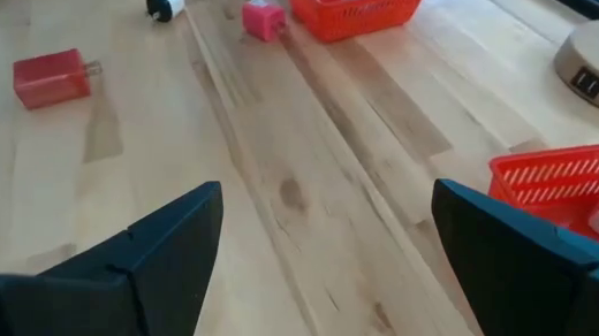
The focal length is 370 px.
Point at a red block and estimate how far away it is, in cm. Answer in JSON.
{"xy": [52, 78], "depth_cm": 33.5}
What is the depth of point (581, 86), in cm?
38.2
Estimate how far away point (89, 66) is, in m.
0.386
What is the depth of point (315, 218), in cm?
27.8
